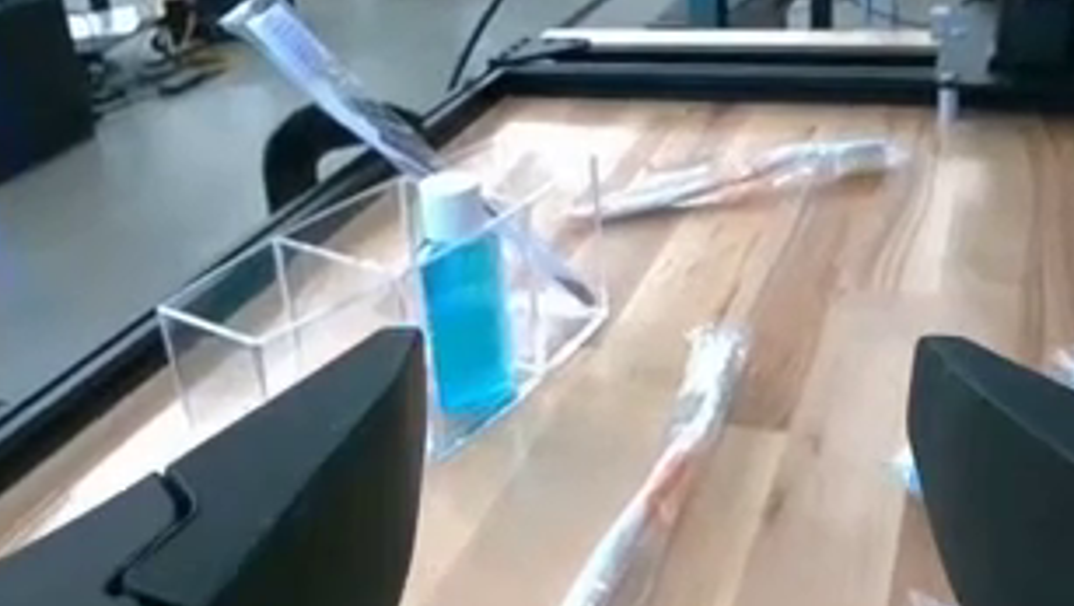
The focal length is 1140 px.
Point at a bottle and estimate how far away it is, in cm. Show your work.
Location: (460, 278)
Edge pixels: (451, 172), (478, 426)
Size in pixels = √((478 - 451)² + (426 - 172)²) = 255 px
Actual size ≈ 9.9 cm
Distance from the camera = focal length × actual size / size in pixels = 1140 × 9.9 / 255 = 44.3 cm
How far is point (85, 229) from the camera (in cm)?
298.6
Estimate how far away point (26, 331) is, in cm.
247.0
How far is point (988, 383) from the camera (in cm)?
9.3
